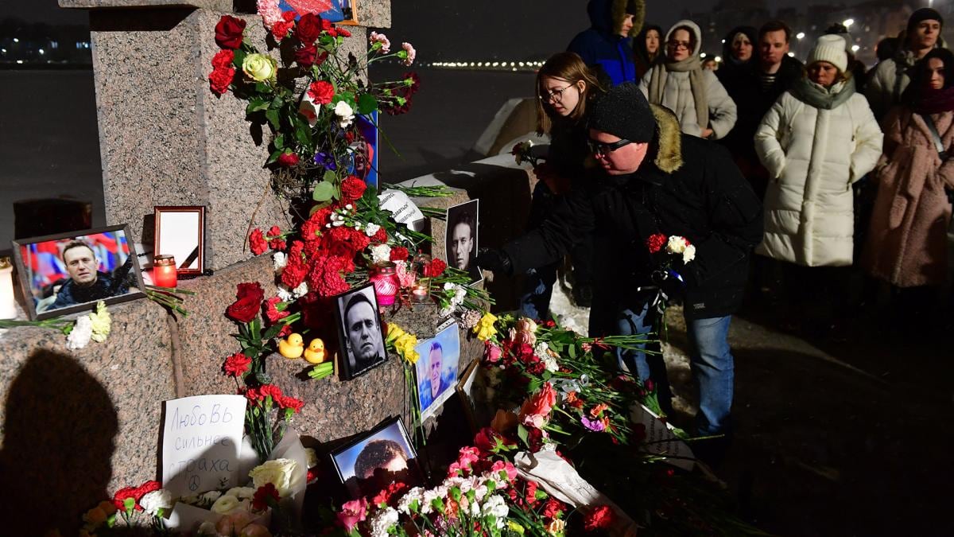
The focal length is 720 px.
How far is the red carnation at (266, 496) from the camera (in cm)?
220.3
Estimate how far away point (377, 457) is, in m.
2.41
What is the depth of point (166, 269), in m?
2.40
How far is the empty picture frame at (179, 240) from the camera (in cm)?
260.7
